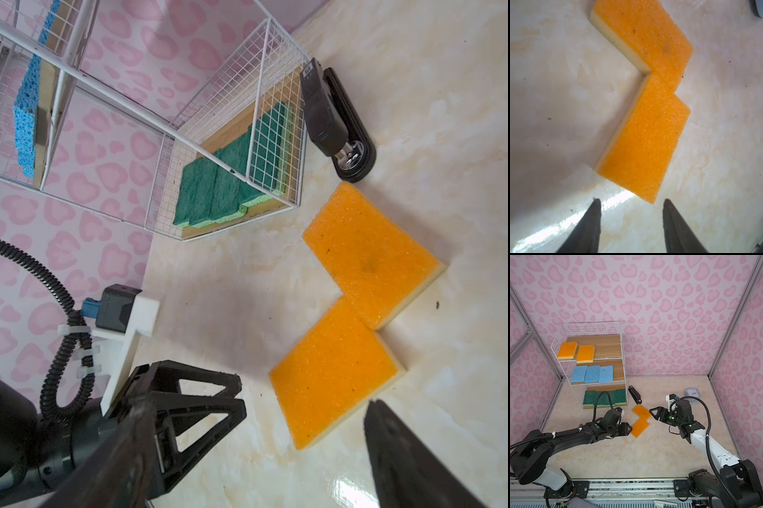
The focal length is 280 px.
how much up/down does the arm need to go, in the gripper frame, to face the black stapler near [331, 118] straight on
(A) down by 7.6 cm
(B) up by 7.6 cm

B

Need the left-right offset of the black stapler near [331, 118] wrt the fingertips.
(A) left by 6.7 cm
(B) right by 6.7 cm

B

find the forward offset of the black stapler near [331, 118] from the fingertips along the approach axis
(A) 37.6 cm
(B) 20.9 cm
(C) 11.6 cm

B

